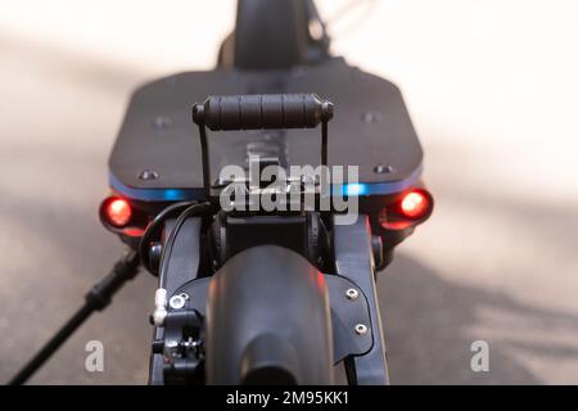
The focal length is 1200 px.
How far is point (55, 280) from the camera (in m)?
1.38
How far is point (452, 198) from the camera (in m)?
1.51
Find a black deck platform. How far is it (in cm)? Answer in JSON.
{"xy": [179, 145], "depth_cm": 104.8}
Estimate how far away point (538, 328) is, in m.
1.28
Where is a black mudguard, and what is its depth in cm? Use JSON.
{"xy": [269, 320], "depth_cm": 77.2}
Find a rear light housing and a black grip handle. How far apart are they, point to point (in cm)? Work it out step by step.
Rear light housing: pixel (407, 209), depth ≈ 100.6 cm
Black grip handle: pixel (262, 112), depth ≈ 89.0 cm
Difference in the image plane ≈ 14.0 cm
Depth difference = 100.6 − 89.0 = 11.6 cm
Total distance = √(difference in the image plane² + depth difference²) = √(14.0² + 11.6²) = 18.2 cm
